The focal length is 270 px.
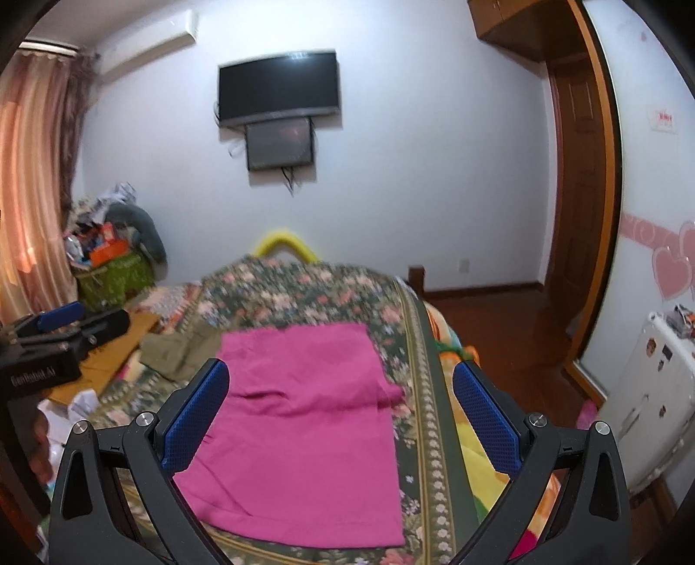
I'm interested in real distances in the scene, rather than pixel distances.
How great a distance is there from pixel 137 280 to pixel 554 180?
3.194m

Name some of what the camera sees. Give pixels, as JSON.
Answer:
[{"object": "white cabinet", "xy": [652, 400]}]

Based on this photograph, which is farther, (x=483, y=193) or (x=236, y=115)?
(x=483, y=193)

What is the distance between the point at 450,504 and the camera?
0.719ft

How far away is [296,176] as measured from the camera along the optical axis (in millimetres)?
1517

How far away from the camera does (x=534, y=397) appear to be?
92.9cm

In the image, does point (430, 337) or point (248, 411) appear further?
point (430, 337)

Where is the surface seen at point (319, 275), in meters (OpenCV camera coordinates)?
(-0.069, -0.043, 0.905)

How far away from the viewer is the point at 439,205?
64.62 inches

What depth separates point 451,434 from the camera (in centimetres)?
33.3

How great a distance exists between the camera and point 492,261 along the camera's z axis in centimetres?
183.6

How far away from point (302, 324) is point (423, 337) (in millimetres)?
266

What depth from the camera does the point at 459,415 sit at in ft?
1.217

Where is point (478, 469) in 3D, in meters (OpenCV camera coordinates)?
(0.190, 0.249, 0.270)

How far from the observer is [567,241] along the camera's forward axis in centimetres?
150.3

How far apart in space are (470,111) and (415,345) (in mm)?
1728

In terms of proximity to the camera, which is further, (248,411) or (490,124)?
(490,124)

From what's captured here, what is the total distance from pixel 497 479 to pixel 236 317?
0.698 m
